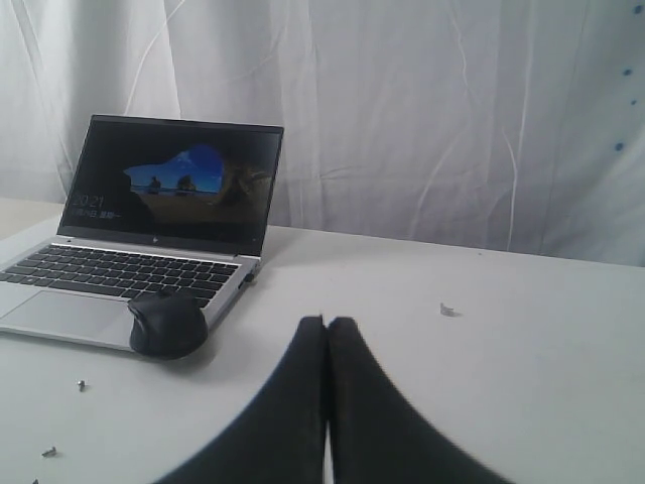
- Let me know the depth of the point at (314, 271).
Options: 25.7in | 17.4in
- 25.7in
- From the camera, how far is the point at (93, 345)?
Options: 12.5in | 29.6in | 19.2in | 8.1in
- 19.2in
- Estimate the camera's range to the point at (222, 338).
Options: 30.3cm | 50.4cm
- 50.4cm
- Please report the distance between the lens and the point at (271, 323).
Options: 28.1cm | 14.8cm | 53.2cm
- 53.2cm
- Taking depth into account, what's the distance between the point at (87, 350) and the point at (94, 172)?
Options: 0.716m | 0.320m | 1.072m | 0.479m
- 0.320m
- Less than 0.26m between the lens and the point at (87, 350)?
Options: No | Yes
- No
